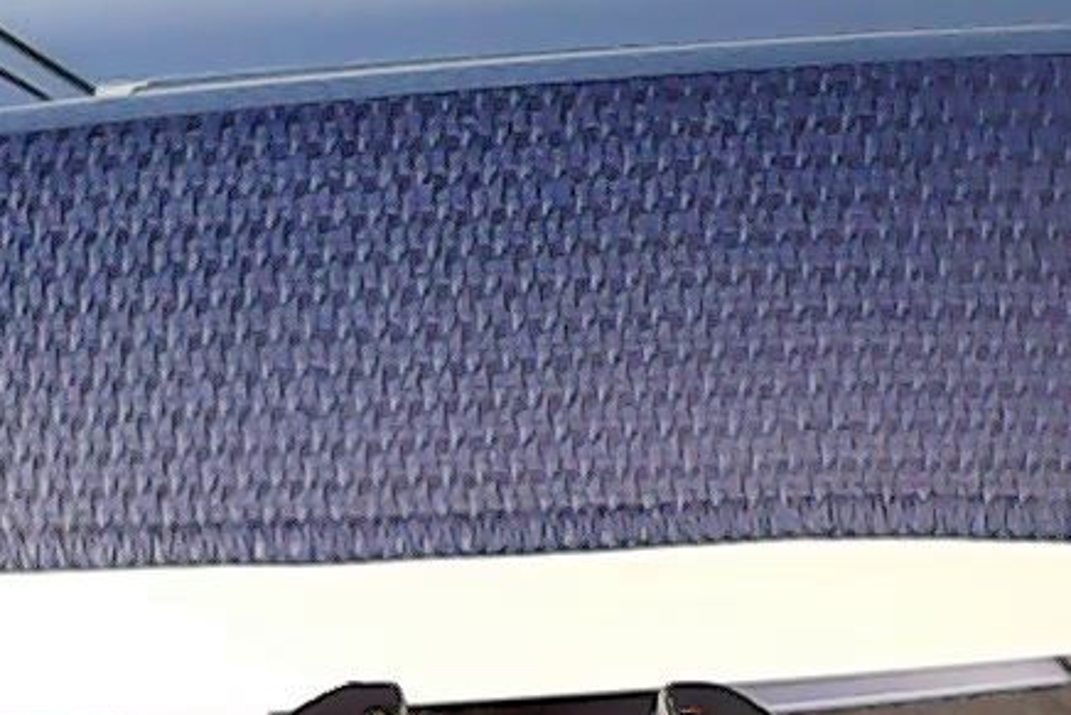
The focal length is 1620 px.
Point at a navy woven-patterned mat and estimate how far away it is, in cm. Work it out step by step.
Pixel: (463, 310)
Edge pixels: (455, 97), (468, 551)
Size in the image = √((468 − 455)² + (551 − 97)²) = 454 px
Actual size ≈ 7.8 cm
Depth = focal length × actual size ÷ size in the image = 1620 × 7.8 ÷ 454 = 27.8 cm
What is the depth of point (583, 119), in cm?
27.4
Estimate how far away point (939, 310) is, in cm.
27.2
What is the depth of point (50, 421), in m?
0.28
